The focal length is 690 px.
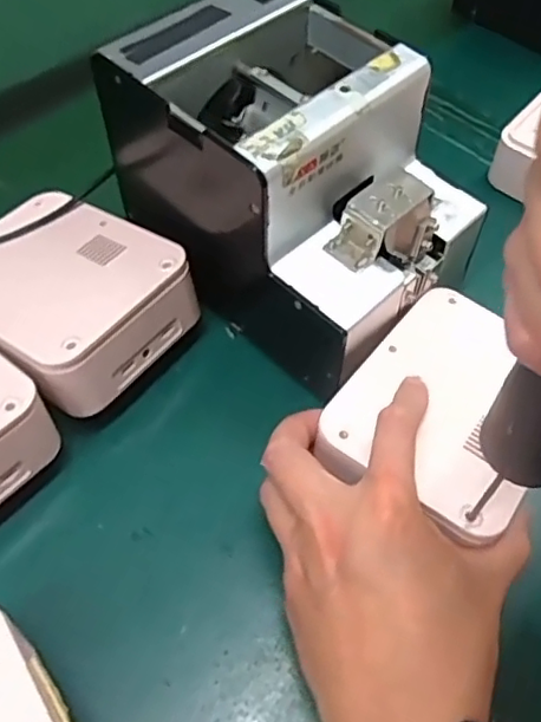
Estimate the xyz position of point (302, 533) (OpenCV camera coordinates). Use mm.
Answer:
(14, 71, 297)

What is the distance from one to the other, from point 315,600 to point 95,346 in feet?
0.529

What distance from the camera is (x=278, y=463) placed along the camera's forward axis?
1.023ft

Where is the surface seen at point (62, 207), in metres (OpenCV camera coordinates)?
(-0.125, -0.094, 0.425)

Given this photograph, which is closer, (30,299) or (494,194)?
(30,299)

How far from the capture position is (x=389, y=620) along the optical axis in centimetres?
26.2

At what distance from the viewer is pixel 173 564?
355 mm

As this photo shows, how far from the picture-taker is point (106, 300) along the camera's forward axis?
36.4 centimetres

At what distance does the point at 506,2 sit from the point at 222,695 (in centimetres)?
56.0

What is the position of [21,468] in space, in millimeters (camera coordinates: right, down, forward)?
(-119, 51, 354)

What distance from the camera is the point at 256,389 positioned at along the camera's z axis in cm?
40.3

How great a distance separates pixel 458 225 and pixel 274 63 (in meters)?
0.146

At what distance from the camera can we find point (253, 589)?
349mm

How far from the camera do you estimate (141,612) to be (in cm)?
34.4

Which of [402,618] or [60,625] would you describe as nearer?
[402,618]

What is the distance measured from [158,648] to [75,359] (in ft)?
0.458

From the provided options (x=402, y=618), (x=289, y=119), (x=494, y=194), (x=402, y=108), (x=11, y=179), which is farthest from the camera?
(x=11, y=179)

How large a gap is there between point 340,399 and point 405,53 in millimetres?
181

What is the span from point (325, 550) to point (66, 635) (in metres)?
0.135

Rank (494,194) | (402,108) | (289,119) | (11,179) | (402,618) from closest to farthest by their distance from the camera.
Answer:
(402,618), (289,119), (402,108), (494,194), (11,179)

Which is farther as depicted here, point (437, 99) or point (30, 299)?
point (437, 99)

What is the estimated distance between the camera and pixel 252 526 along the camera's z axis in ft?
1.193

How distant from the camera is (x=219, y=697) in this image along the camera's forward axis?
12.87 inches
